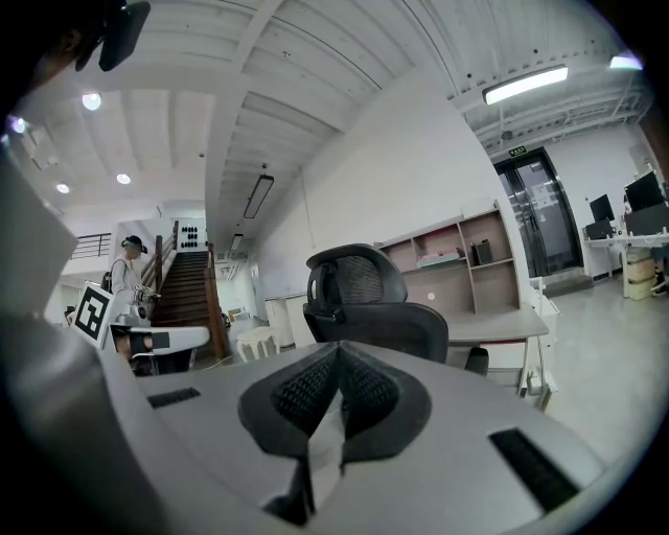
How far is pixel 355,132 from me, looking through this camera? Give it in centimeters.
about 135.7 cm
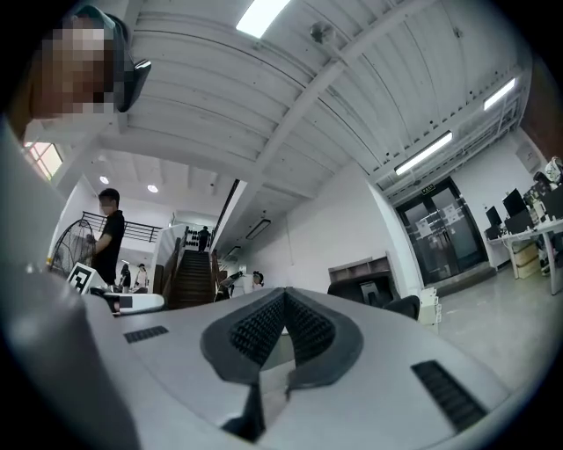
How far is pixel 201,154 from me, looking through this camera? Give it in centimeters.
about 138.3 cm
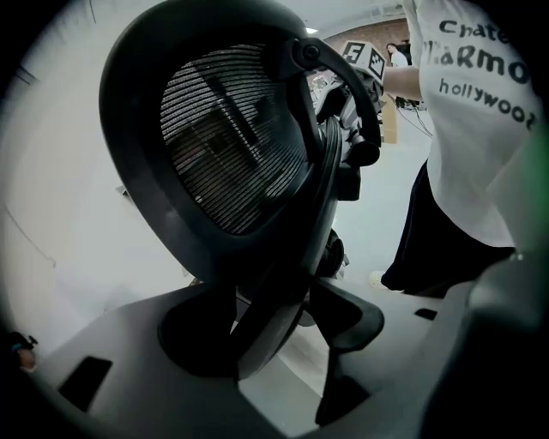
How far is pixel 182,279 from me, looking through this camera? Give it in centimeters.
about 96.2 cm
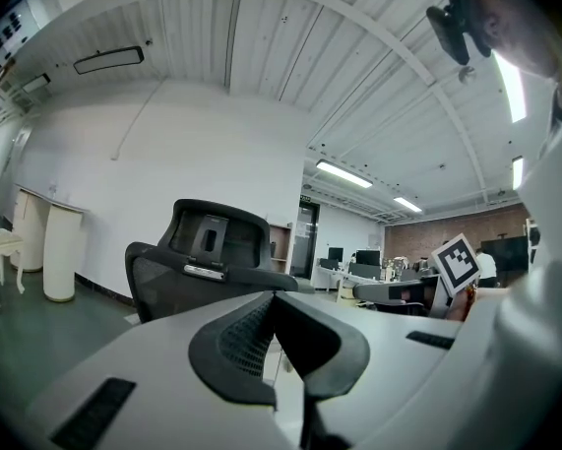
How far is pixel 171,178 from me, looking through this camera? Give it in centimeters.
about 107.4 cm
